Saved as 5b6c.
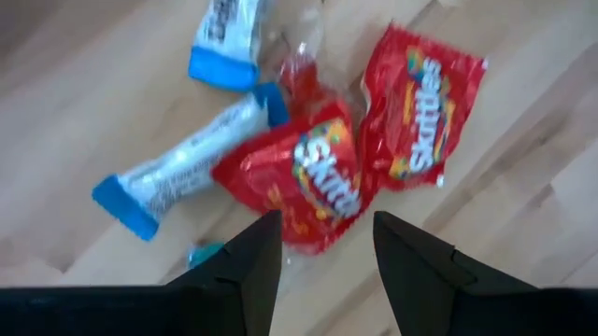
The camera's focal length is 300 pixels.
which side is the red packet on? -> right
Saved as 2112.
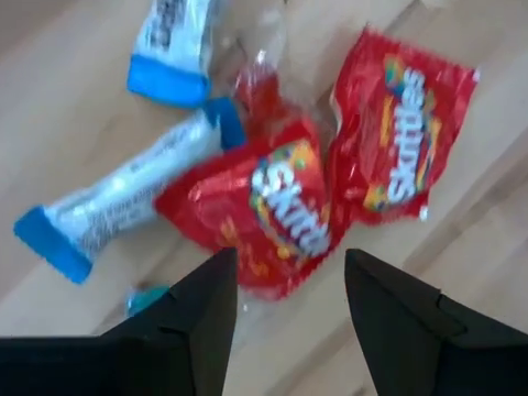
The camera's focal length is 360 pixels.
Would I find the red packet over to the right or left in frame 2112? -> right
